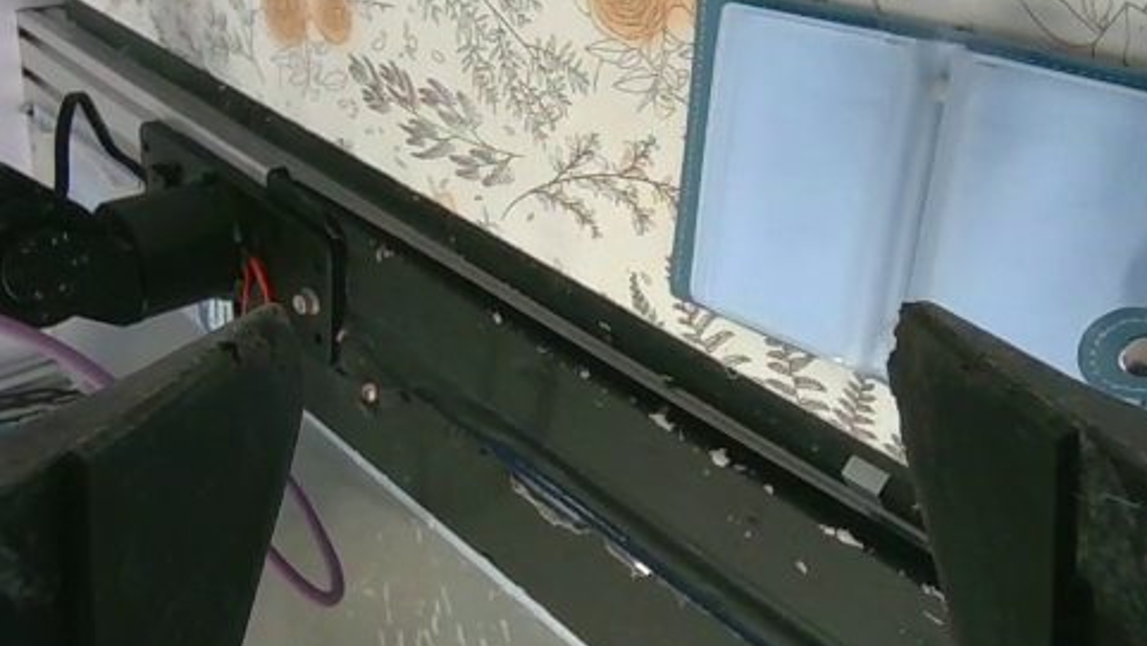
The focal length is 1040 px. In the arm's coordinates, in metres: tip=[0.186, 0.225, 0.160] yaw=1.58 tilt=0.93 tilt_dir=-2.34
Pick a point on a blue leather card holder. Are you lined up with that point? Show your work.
Blue leather card holder: at (964, 194)
Where the gripper would land if it went straight down: (1007, 151)
Offset right in the image ≈ -0.009 m
Offset up in the image ≈ -0.013 m
Image right, in the arm's axes = (cos(yaw), sin(yaw)) = (cos(1.58), sin(1.58)) = (-0.009, 1.000)
Image up, in the arm's axes = (-sin(yaw), cos(yaw)) = (-1.000, -0.009)
Move = offset right × image right + offset up × image up = -0.009 × (-0.009, 1.000) + (-0.013) × (-1.000, -0.009) = (0.013, -0.009) m
Target = tip + move = (0.186, 0.225) + (0.013, -0.009) = (0.199, 0.216) m
Distance to move = √(0.013² + (-0.009)²) = 0.016 m
Lined up (within 0.02 m)? 0.016 < 0.02, so yes
